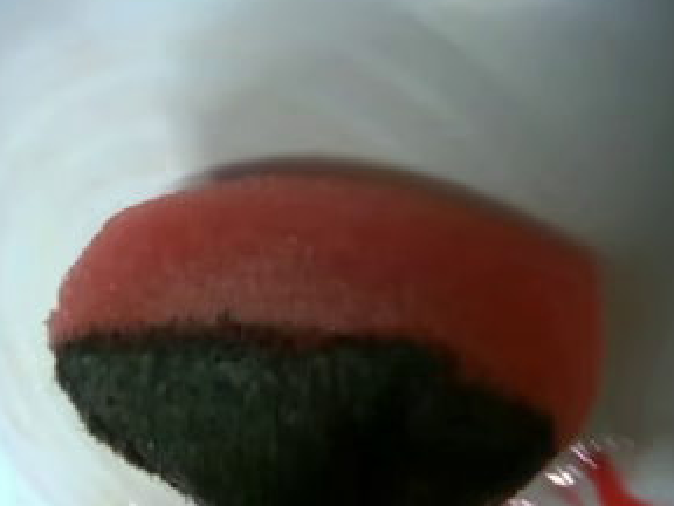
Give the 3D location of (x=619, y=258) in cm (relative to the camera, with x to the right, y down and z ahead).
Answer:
(3.1, 0.1, 8.6)

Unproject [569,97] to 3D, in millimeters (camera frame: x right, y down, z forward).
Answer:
(24, -16, 80)

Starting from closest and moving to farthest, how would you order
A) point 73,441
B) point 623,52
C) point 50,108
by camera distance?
point 623,52, point 50,108, point 73,441

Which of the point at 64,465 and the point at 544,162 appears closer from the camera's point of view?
the point at 544,162

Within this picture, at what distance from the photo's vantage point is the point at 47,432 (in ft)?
0.431

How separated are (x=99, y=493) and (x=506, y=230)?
0.090 m

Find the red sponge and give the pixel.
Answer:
[340,317]

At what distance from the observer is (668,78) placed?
78 mm

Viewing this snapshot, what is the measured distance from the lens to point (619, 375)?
0.299 feet

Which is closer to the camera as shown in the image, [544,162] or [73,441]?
[544,162]

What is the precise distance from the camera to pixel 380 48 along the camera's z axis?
0.277ft

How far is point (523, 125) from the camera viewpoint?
3.27 inches

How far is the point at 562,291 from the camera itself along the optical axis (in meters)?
0.086

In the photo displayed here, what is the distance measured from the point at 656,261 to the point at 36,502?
0.388 ft

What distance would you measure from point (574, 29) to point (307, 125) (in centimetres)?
3.1

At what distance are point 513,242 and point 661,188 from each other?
1.6 centimetres

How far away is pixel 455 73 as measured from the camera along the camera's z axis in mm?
83

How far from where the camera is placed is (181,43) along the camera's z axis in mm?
93
